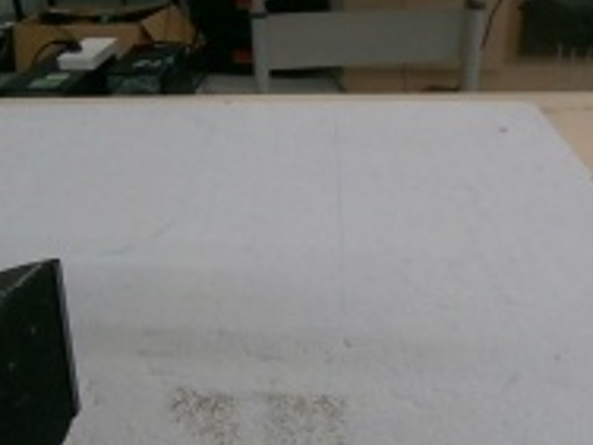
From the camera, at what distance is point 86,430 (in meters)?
0.19

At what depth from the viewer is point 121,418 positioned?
19.4cm

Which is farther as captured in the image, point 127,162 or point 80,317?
point 127,162

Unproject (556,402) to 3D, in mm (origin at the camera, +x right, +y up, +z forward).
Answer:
(75, -52, 192)

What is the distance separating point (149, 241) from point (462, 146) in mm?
181

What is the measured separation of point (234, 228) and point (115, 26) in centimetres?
242.0

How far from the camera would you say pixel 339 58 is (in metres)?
1.93

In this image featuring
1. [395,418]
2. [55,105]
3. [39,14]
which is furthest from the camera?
[39,14]

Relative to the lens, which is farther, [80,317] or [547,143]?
[547,143]

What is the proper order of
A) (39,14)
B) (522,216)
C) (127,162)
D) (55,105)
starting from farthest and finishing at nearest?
1. (39,14)
2. (55,105)
3. (127,162)
4. (522,216)

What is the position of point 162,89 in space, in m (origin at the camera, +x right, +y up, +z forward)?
(-0.344, 0.340, 1.797)

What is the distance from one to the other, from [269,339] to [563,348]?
0.09 m

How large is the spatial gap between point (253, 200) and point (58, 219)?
0.09 meters

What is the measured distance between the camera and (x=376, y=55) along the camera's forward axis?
1.95 meters

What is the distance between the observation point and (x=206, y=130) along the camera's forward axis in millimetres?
410

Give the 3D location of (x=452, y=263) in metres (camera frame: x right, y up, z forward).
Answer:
(0.060, -0.016, 0.264)

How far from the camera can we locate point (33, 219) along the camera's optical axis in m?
0.31

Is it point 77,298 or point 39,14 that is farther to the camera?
point 39,14

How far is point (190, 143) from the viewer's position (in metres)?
0.39

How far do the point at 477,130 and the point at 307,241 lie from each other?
0.16 m

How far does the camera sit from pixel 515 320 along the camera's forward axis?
0.23 meters

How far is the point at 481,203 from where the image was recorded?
1.017 ft

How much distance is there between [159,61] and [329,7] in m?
0.93
